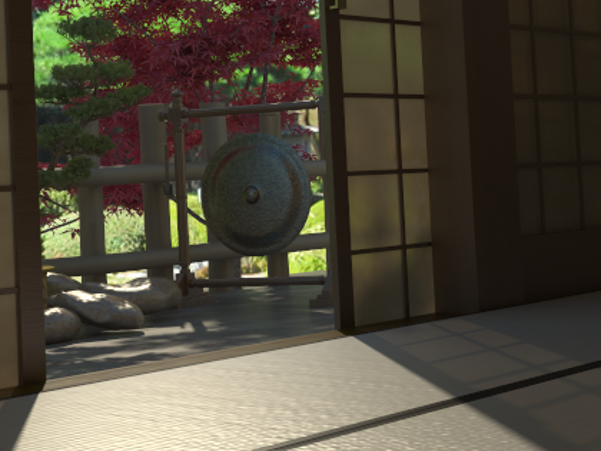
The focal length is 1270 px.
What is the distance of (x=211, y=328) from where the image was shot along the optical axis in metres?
5.20

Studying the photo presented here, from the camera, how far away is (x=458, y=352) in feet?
10.5

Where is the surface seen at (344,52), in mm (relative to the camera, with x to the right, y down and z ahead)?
(138, -551, 4026)

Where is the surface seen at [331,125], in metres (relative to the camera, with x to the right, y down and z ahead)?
(0.10, -0.31, 3.97)

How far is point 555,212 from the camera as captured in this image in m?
4.61

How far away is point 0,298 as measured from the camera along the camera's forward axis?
126 inches

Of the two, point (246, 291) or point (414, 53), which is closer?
point (414, 53)

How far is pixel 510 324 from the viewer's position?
12.2 feet

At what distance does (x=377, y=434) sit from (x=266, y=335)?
2.59 metres

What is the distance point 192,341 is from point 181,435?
2438 millimetres

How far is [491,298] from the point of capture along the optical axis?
4196 mm

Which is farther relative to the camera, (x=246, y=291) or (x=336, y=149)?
(x=246, y=291)

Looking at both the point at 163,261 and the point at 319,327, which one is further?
the point at 163,261

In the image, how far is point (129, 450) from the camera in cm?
226

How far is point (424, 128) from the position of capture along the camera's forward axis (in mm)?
4283

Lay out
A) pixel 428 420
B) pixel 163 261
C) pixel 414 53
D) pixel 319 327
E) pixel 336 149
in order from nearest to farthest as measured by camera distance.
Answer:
pixel 428 420, pixel 336 149, pixel 414 53, pixel 319 327, pixel 163 261

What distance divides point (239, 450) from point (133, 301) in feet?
11.1

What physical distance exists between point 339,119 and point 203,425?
1729 millimetres

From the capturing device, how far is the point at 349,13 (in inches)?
159

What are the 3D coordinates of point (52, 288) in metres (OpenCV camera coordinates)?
(-1.06, 0.27, 5.68)

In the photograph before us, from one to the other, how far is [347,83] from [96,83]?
6.18ft

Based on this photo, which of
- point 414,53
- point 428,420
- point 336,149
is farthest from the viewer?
point 414,53

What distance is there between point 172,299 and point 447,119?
1942mm
